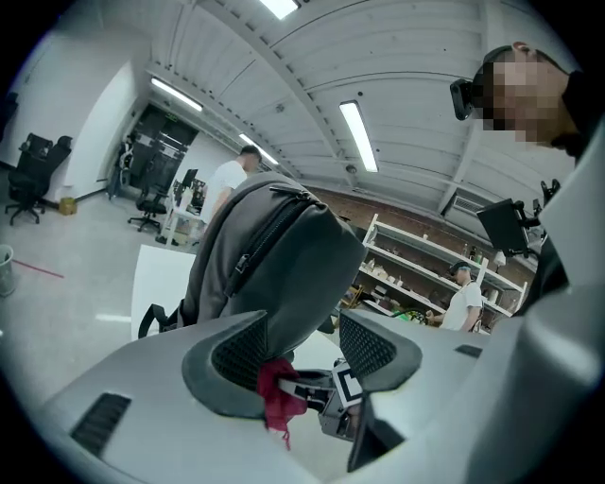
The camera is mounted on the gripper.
[request] dist point (323, 162) to point (412, 249)?
Options: 5.8 feet | 9.3 feet
[reply] 9.3 feet
[request] Does point (307, 366) sit beyond the 0.62 feet mark from the camera?
Options: Yes | No
[reply] Yes
[request] What distance is point (174, 246) from the camera at?
Options: 6.6 feet | 4.2 feet | 10.4 feet
[reply] 6.6 feet
[request] Is point (419, 164) nearer than 3 feet to the camera or not?
Options: Yes | No
[reply] No
[request] What's the camera depth reading for point (370, 187)?
Options: 17.4 feet | 10.8 feet | 28.0 feet
[reply] 10.8 feet
[request] distance from camera to point (386, 188)?
Options: 2.7 feet | 5.2 feet | 9.9 feet
[reply] 9.9 feet
